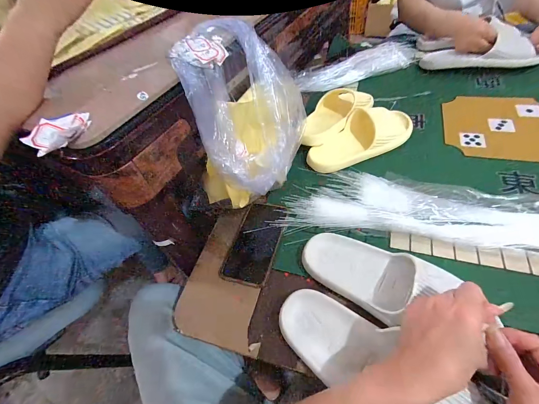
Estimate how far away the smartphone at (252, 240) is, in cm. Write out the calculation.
Edges: (269, 205), (240, 281)
Real size parallel to the image plane ≈ 14.5 cm
Size in the image = √((269 - 240)² + (281 - 205)²) = 81 px
Focal length ≈ 270 px
Depth = focal length × real size / size in the image = 270 × 14.5 / 81 = 48.3 cm
